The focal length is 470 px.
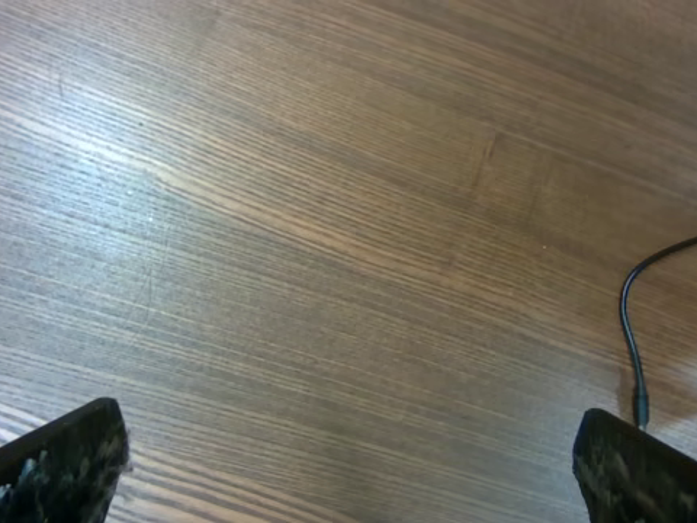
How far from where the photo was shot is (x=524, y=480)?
0.25 meters

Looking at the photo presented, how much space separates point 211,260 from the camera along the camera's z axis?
239 mm

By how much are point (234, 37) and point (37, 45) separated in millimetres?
98

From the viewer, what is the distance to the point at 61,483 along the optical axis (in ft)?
0.25

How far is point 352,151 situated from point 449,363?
125 millimetres

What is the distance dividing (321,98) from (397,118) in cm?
4.2

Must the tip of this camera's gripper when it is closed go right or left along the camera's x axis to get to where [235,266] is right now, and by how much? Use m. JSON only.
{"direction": "left", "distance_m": 0.058}

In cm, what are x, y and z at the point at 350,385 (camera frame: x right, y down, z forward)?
(0.1, 6.4, 24.3)

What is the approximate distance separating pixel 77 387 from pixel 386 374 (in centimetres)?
15.1

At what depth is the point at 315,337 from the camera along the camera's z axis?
0.24 metres

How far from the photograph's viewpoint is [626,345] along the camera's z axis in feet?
0.87

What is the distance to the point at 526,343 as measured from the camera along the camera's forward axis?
256 mm

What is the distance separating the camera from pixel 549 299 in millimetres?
260

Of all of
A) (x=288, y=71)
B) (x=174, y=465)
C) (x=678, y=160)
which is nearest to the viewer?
(x=174, y=465)

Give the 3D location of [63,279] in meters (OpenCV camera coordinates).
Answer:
(-0.139, 0.009, 0.230)

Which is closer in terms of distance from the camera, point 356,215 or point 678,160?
point 356,215

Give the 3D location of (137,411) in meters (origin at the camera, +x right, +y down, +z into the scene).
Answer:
(-0.102, 0.073, 0.229)

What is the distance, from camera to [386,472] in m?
0.24

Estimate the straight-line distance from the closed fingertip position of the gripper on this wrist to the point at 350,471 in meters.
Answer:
0.16

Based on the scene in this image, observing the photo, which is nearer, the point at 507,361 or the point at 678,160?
the point at 507,361

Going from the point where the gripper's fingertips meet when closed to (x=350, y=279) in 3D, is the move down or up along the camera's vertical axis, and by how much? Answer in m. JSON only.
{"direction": "up", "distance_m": 0.024}

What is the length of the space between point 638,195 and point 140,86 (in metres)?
0.28

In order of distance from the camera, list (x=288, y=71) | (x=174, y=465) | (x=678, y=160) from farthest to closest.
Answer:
1. (x=678, y=160)
2. (x=288, y=71)
3. (x=174, y=465)

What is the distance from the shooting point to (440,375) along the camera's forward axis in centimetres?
24.9

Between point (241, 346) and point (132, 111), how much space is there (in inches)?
5.20

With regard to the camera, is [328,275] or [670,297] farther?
[670,297]

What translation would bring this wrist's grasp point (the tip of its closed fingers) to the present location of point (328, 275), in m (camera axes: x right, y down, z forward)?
(-0.011, -0.027, 0.151)
